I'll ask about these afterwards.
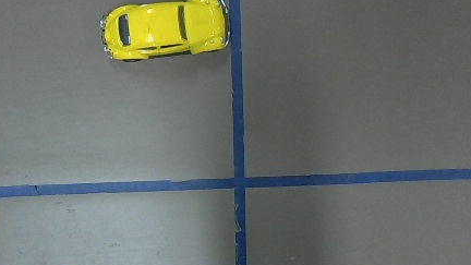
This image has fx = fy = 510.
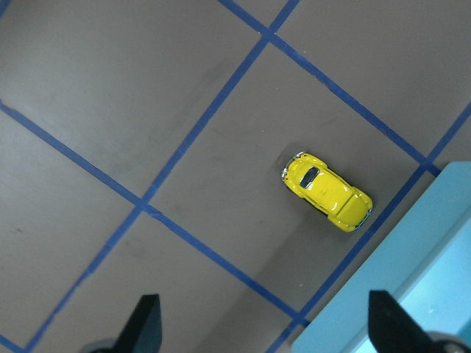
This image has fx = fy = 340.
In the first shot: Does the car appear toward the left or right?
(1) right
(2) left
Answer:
(2)
